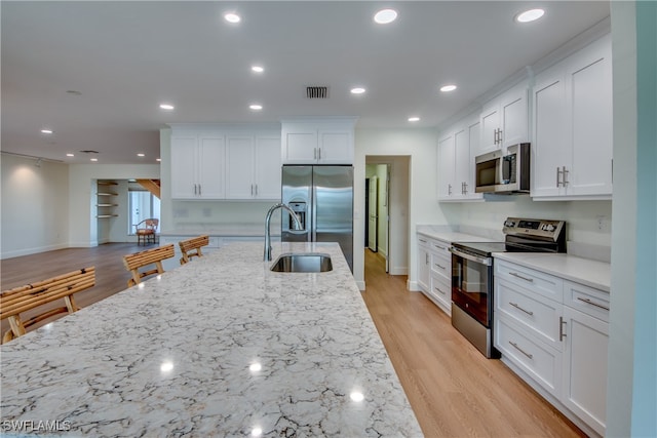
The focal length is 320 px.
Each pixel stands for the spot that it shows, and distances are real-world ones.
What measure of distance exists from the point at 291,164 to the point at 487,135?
2.39 metres

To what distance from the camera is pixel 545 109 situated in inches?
97.8

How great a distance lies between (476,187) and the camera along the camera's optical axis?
11.4 ft

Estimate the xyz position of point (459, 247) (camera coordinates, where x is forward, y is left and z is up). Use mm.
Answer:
(3184, -1297, -285)

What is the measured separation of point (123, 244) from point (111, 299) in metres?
10.6

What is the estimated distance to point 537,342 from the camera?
85.4 inches

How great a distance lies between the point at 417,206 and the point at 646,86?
3.63 metres

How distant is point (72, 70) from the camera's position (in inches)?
108

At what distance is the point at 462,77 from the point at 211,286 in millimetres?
2776

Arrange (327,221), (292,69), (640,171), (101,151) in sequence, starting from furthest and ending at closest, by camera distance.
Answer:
1. (101,151)
2. (327,221)
3. (292,69)
4. (640,171)

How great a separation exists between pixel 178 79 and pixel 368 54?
176 centimetres

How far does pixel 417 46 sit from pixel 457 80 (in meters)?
0.86

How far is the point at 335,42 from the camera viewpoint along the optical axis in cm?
227

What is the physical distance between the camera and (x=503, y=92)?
3.04 metres

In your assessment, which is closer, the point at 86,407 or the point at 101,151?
the point at 86,407

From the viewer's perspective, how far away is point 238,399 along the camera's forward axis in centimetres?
56

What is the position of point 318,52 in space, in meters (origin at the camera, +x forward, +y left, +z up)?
(2.42, 0.07, 1.25)

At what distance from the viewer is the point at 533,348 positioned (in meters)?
2.22

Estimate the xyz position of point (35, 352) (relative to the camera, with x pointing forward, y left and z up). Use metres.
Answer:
(0.76, 0.69, -0.32)

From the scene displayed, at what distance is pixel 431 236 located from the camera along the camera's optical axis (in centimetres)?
419

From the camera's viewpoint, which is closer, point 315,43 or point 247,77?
point 315,43

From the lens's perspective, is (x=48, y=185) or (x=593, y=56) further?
(x=48, y=185)

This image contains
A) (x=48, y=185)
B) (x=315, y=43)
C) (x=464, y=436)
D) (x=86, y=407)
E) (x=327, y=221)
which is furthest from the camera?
(x=48, y=185)
